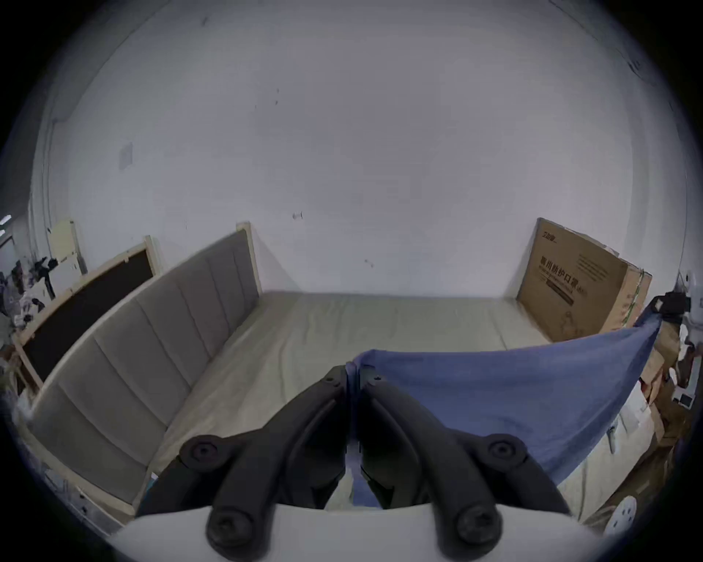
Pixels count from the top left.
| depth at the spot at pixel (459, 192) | 791 millimeters. |
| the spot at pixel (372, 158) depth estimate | 762 millimeters. |
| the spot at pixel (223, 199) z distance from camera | 867 millimeters. |
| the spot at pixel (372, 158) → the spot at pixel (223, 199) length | 740 millimeters. |
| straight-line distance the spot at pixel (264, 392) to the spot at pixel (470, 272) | 1043 millimeters. |
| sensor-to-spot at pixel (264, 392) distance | 533 millimeters. |
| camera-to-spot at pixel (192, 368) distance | 517 millimeters. |
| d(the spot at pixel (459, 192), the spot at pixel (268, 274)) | 1021 millimeters. |
